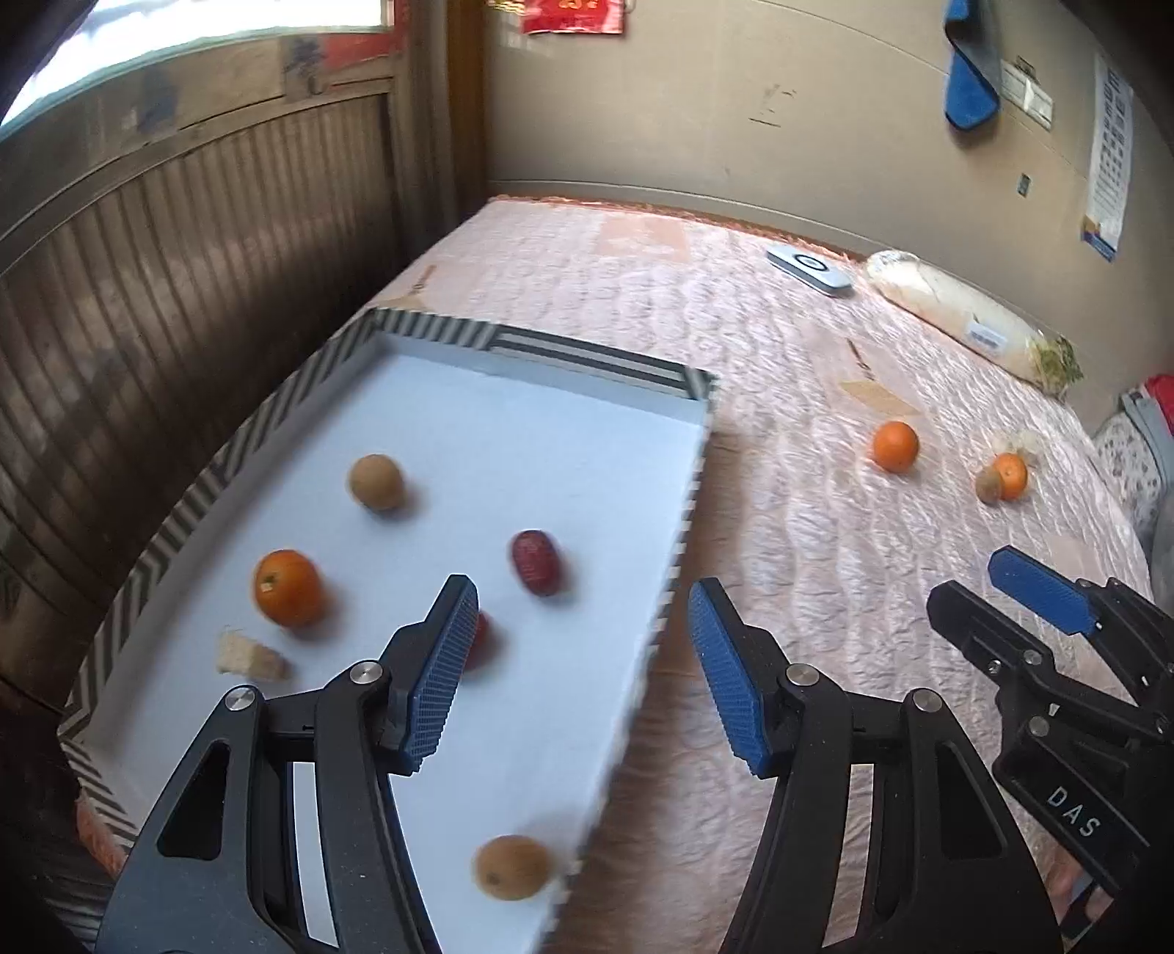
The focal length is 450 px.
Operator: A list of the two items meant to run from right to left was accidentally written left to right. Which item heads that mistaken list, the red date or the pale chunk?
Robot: the pale chunk
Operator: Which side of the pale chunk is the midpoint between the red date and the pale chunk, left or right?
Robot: right
